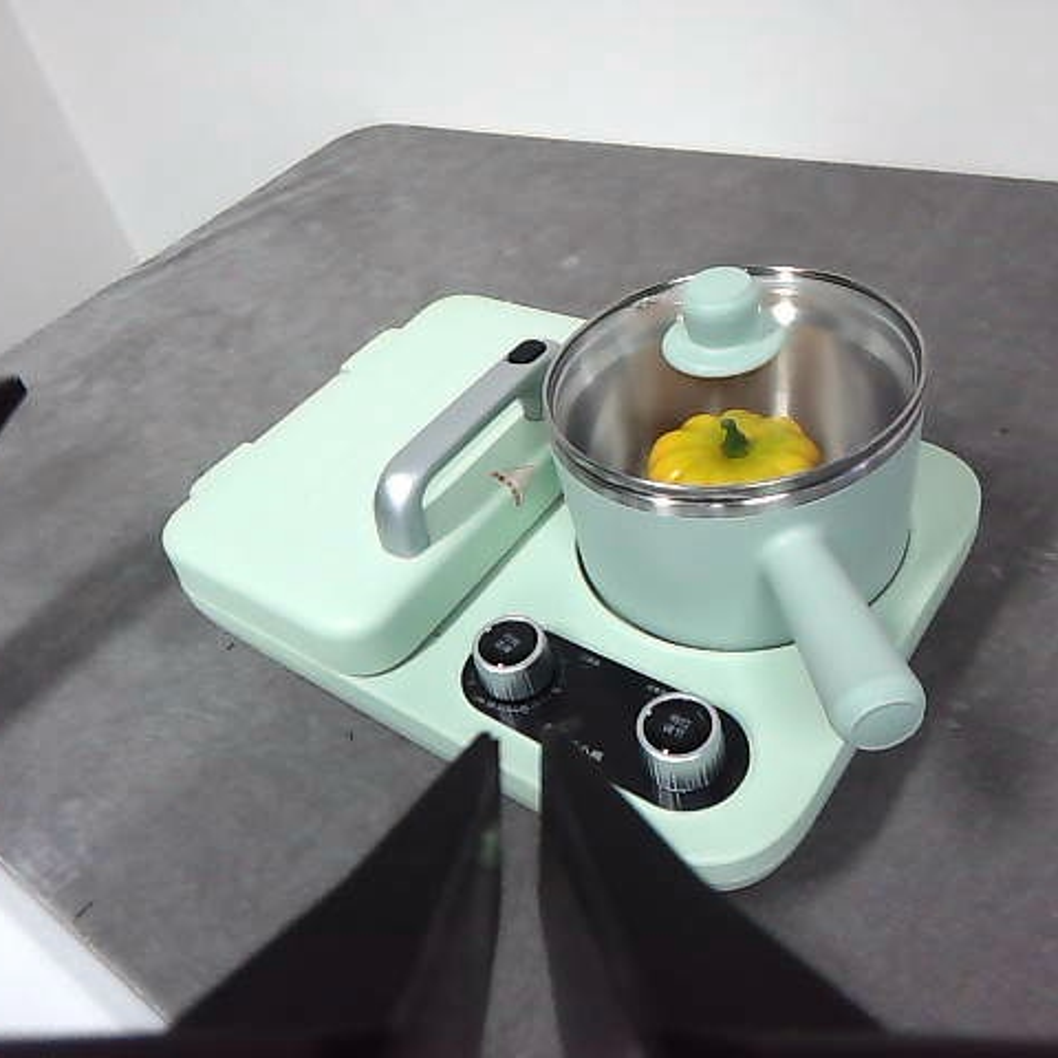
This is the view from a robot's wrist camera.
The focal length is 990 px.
Is the lid closer to the image's right edge than to its left edge?
yes
Which side, right or left, should the arm veer to avoid clipping the lid?
left
